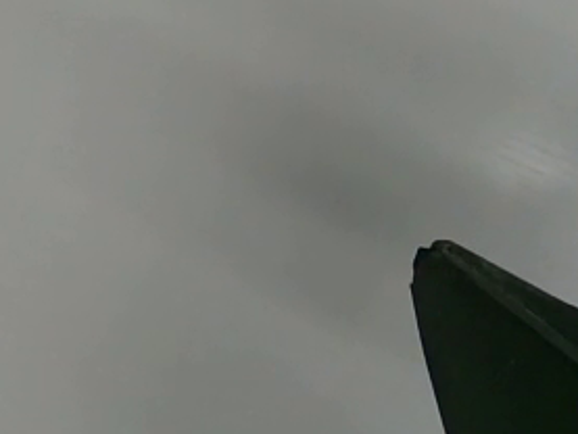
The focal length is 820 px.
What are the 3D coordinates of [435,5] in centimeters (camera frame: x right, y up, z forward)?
(6.9, 10.1, 39.2)

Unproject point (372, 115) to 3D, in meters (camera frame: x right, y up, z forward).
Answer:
(0.040, 0.050, 0.404)

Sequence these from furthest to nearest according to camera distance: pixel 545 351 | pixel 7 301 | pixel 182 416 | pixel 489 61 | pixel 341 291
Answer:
pixel 7 301 → pixel 182 416 → pixel 341 291 → pixel 489 61 → pixel 545 351

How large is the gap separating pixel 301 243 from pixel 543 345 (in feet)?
1.041

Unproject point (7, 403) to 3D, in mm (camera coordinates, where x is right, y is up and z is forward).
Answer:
(-167, -111, 481)

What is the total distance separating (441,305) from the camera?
5.56 inches

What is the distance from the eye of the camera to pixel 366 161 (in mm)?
406

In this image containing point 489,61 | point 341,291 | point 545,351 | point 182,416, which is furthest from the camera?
point 182,416

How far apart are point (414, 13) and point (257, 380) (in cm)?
19.9

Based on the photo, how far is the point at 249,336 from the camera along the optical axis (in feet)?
1.413

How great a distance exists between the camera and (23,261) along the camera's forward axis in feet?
1.550

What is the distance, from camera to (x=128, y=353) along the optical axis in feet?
1.488

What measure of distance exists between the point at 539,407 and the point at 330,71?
12.57 inches

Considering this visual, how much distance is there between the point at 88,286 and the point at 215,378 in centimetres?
8.9

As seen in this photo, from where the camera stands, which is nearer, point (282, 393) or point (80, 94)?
point (282, 393)

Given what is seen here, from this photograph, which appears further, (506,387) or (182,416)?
(182,416)

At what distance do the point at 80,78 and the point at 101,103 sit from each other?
0.020 metres

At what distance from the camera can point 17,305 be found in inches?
18.73

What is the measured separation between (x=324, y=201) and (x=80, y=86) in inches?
6.15

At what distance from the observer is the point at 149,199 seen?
1.458 ft

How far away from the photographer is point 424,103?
0.397 meters

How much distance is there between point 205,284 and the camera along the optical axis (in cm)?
43.7

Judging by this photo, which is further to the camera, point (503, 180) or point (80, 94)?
point (80, 94)
